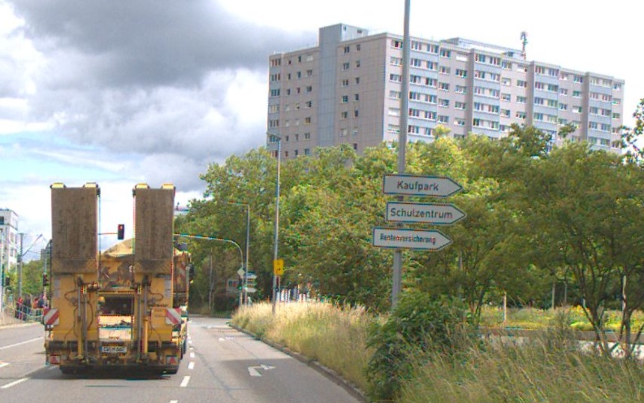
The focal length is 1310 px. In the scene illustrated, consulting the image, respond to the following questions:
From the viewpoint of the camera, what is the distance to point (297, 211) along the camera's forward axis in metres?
67.5

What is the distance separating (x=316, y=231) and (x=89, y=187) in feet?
114

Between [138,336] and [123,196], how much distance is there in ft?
8.10

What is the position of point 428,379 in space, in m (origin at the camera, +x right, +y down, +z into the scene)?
(1.11, 1.78, 13.66)

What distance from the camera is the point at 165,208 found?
24070 millimetres

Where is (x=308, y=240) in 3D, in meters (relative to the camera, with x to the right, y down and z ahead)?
(-0.63, 1.67, 57.83)

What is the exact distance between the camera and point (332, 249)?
56.5 metres

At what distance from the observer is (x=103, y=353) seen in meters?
23.9

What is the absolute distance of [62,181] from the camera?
2422 centimetres

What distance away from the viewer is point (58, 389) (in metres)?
21.8

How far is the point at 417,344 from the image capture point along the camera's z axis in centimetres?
1607

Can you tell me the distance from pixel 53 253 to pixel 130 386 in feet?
9.27

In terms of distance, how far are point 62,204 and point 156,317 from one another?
2.59 meters

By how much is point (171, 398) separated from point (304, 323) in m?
18.3

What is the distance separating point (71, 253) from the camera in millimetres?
23720

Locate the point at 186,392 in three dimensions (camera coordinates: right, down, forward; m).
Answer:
(-2.21, 2.96, 21.14)

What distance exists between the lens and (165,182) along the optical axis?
2423cm
